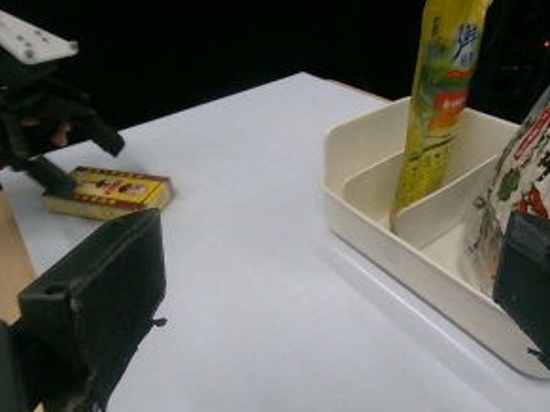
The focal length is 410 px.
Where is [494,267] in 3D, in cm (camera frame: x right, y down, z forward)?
(14.8, 4.1, 27.0)

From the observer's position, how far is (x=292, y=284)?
0.331 metres

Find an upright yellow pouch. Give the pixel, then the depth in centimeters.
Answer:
[441, 91], 28.4 centimeters

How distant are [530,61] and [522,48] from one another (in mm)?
96

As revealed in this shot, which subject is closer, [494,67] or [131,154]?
[131,154]

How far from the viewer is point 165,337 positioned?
0.983ft

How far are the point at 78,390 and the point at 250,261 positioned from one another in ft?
0.954

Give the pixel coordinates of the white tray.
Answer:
(361,208)

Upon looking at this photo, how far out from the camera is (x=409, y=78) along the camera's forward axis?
62.01 inches

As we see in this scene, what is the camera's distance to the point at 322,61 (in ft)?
5.238

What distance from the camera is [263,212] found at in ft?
1.353

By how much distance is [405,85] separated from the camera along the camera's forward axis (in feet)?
5.261

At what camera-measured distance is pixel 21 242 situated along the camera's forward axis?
1.365 ft

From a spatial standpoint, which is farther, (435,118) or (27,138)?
(27,138)

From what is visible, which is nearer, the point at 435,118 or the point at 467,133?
the point at 435,118

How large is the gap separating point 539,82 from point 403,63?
0.487 meters

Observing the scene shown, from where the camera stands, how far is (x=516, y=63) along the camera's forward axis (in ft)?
5.368

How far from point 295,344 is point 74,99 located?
0.314 meters

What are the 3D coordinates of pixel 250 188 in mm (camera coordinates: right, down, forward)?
(-26, -19, 450)
